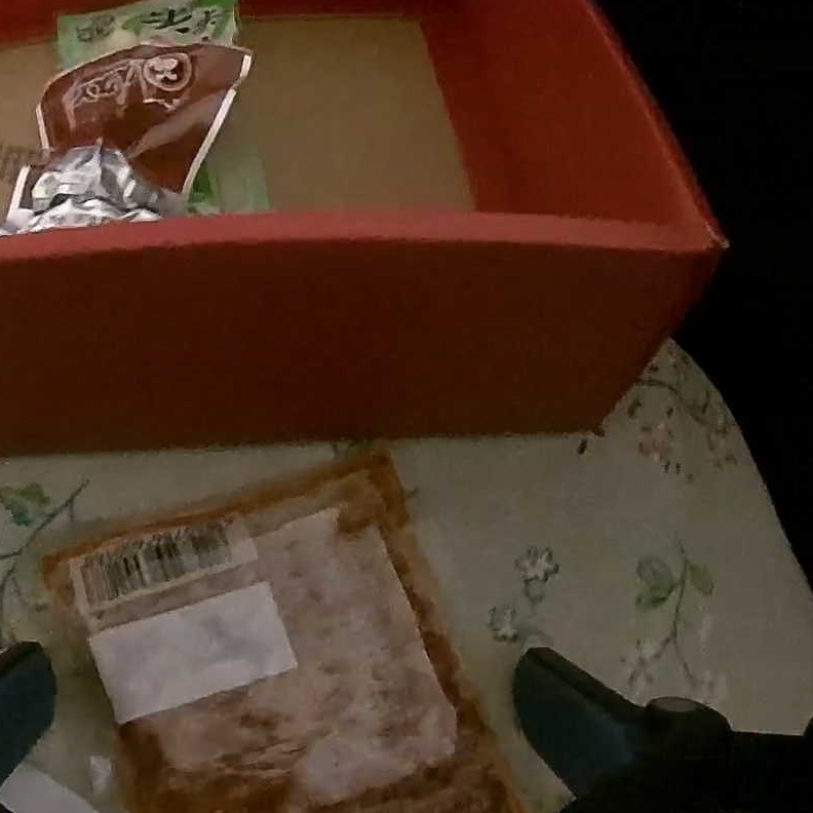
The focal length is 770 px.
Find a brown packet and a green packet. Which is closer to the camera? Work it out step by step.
Brown packet: pixel (361, 758), depth ≈ 15.1 cm
Green packet: pixel (196, 11), depth ≈ 21.8 cm
Depths: 15.1 < 21.8
Closer: brown packet
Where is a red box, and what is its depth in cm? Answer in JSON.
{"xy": [521, 312], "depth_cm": 12.9}
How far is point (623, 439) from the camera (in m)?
0.177
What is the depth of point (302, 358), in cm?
14.2
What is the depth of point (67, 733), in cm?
15.1
